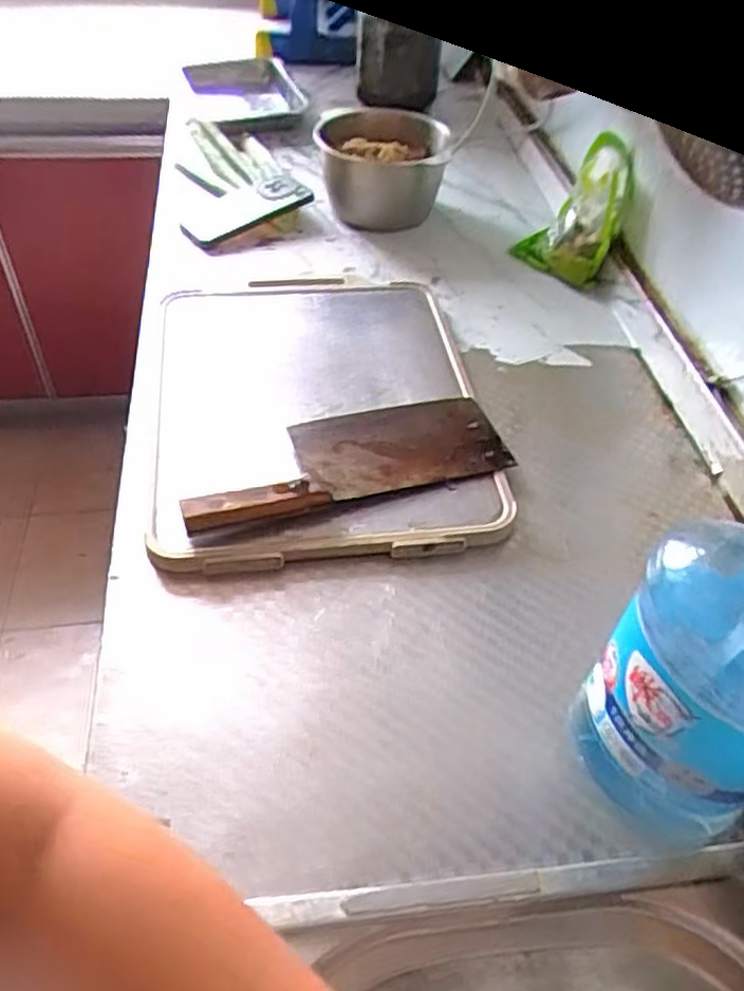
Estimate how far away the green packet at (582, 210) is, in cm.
83.5
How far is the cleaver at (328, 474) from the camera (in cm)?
65.1
